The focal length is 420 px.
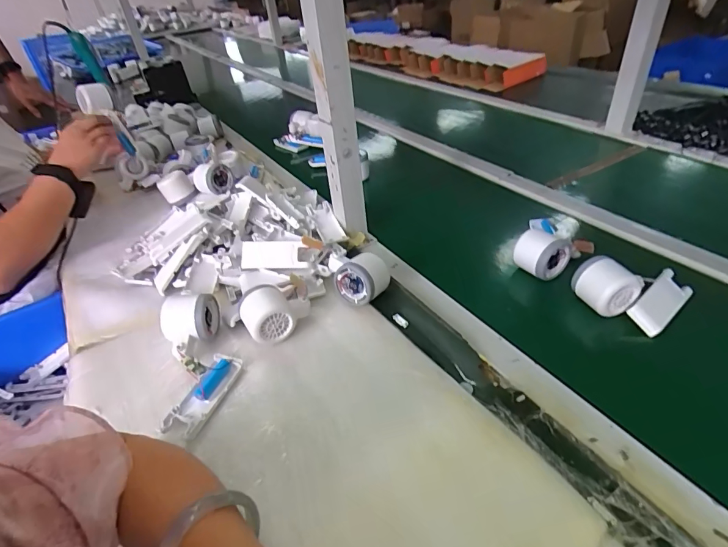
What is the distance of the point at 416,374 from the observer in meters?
0.45

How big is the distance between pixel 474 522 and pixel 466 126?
54.50 inches

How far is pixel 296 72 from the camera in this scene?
228.5cm

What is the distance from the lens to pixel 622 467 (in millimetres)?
366

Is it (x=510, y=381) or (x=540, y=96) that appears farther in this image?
(x=540, y=96)

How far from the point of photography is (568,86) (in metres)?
1.41

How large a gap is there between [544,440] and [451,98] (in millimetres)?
1308

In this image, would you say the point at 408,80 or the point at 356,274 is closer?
the point at 356,274

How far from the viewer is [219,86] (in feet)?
6.64

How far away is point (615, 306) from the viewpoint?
503mm

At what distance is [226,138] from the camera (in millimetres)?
1112

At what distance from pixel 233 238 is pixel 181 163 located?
32.9 centimetres

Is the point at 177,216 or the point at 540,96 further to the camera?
the point at 540,96

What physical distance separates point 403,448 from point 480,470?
0.227 feet

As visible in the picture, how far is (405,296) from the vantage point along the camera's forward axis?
550mm

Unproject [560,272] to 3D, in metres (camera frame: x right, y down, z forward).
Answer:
(0.267, 0.000, 0.572)

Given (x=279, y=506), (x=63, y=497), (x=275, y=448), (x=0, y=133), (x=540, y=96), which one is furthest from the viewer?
(x=540, y=96)

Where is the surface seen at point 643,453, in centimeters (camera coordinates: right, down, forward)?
(24.9, 16.1, 37.3)

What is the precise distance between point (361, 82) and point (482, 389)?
142.3 cm

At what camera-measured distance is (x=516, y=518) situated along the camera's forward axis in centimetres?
33.1

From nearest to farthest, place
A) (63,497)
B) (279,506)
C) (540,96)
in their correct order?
1. (63,497)
2. (279,506)
3. (540,96)

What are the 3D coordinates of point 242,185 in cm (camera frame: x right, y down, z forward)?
(-20.1, -14.5, 69.5)

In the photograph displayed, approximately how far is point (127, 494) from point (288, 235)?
15.81 inches
